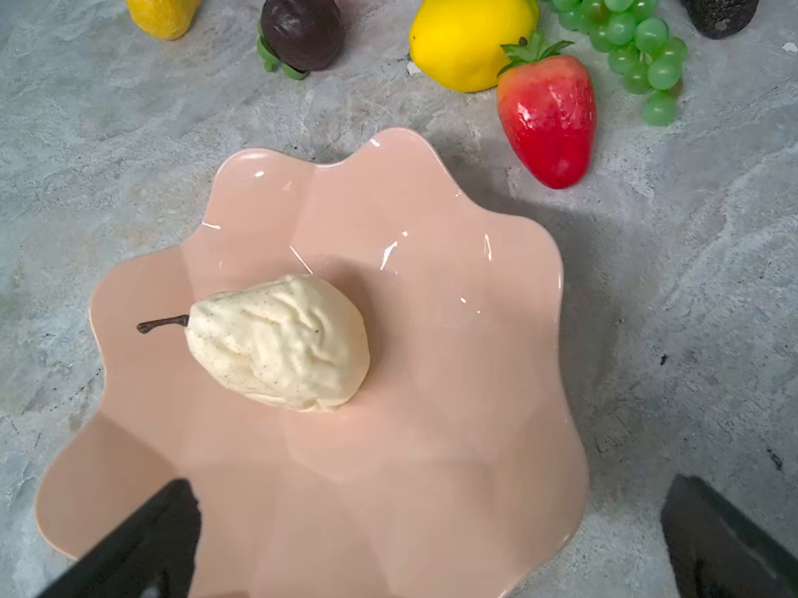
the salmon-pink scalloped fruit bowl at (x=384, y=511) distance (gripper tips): 159 mm.
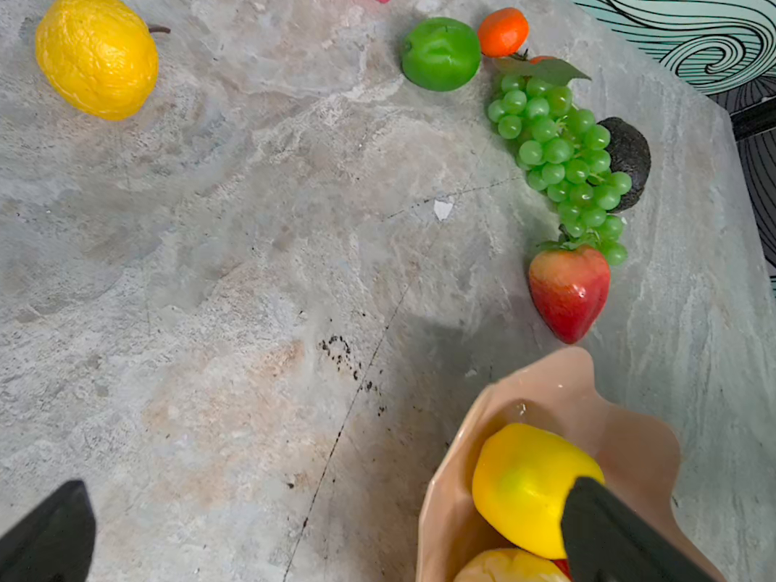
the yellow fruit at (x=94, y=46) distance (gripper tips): 206 mm.
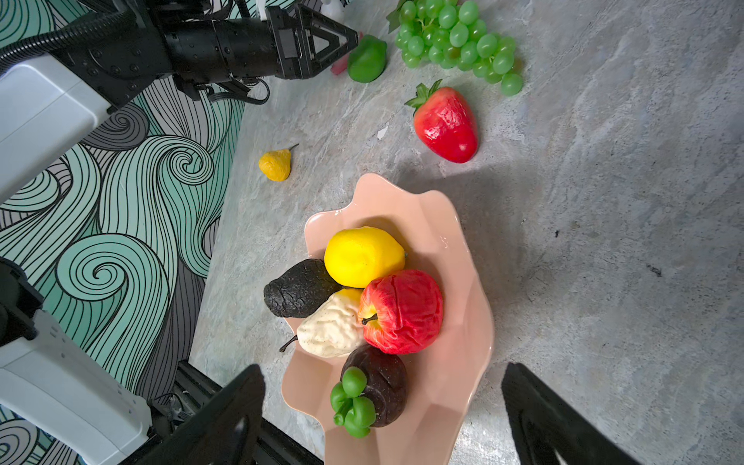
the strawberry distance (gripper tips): 227 mm.
